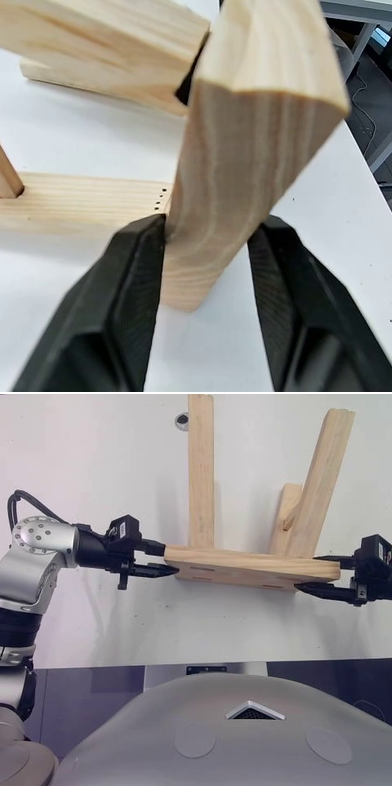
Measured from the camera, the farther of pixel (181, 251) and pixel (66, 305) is pixel (181, 251).
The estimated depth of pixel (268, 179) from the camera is six centimetres.
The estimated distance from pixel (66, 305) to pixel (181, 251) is four centimetres.
